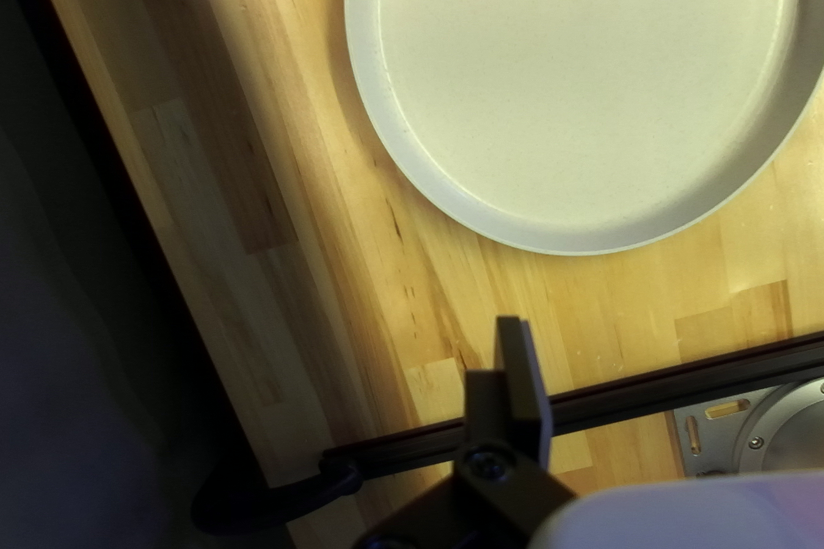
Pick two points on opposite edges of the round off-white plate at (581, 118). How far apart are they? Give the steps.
Actual size ~ 22.3 cm
Opposite edges: (375, 127), (793, 127)
Apparent size = 793 - 375 = 418 px
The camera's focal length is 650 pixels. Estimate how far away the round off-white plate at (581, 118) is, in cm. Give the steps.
Distance from the camera = focal length * actual size / apparent size = 650 * 22.3 / 418 = 34.7 cm
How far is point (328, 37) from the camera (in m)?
0.353
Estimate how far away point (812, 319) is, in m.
0.403
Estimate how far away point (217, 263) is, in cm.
40.2
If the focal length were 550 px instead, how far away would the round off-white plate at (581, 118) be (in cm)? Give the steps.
Distance from the camera = focal length * actual size / apparent size = 550 * 22.3 / 418 = 29.3 cm
